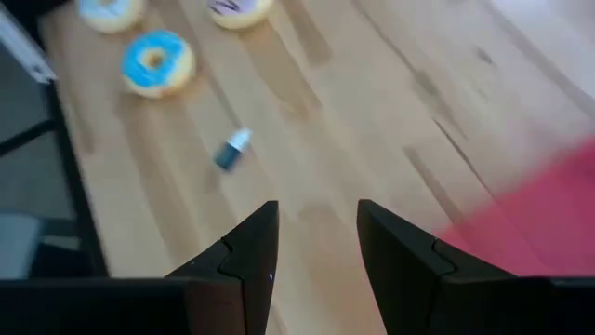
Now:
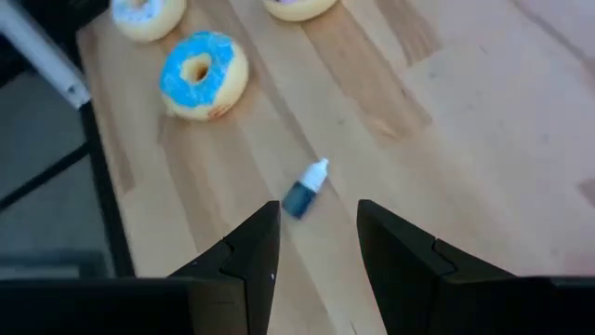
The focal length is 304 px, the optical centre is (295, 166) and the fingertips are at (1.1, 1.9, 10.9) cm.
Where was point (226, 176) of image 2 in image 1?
[173, 141]
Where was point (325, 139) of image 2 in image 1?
[249, 114]
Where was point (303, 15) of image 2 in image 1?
[238, 25]
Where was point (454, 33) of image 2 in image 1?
[341, 48]
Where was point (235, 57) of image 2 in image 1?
[184, 52]
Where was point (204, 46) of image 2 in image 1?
[160, 41]
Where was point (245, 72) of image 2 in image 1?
[192, 64]
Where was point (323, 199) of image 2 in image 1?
[246, 157]
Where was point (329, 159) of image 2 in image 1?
[250, 128]
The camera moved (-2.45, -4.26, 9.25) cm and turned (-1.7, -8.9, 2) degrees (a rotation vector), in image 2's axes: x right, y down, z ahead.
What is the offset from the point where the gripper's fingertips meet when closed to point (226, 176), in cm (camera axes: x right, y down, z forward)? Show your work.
Match in image 1: (173, 141)
Lens distortion: small
Without the rotation = (173, 141) rotated by (1.7, 8.9, -2) degrees = (224, 137)
Disparity in y = 137 − 176 = -39 px
Pixels from centre = 137 − 166 = -29 px
Depth = (focal length × move down − pixels from centre × move ahead) ÷ disparity = (304 × (-4.26) − (-29) × 9.25) ÷ (-39) = (-1295.04 − (-268.25)) ÷ (-39) = -1026.79 ÷ (-39) = 26.3 cm
Right of the camera = (x − centre x) × depth ÷ focal length = (226 − 295) × 26.3 ÷ 304 = -6.0 cm
Down from the camera = (y − centre y) × depth ÷ focal length = (176 − 166) × 26.3 ÷ 304 = 0.9 cm
From the fingertips = (right, down, depth) − fingertips = (-6.0, 0.9, 26.3) − (1.1, 1.9, 10.9) = (-7.1, -1.0, 15.4) cm
Between the fingers? no
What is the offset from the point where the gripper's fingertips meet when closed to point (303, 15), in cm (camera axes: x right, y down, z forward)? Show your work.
Match in image 1: (238, 25)
Lens distortion: small
Without the rotation = (238, 25) rotated by (1.7, 8.9, -2) degrees = (280, 18)
Disparity in x = 280 − 303 = -23 px
Pixels from centre = 280 − 295 = -15 px
Depth = (focal length × move right − pixels from centre × move ahead) ÷ disparity = (304 × (-2.45) − (-15) × 9.25) ÷ (-23) = (-744.8 − (-138.75)) ÷ (-23) = -606.05 ÷ (-23) = 26.3 cm
Right of the camera = (x − centre x) × depth ÷ focal length = (303 − 295) × 26.3 ÷ 304 = 0.7 cm
Down from the camera = (y − centre y) × depth ÷ focal length = (15 − 166) × 26.3 ÷ 304 = -13.1 cm
From the fingertips = (right, down, depth) − fingertips = (0.7, -13.1, 26.3) − (1.1, 1.9, 10.9) = (-0.4, -15.0, 15.4) cm
Between the fingers? no
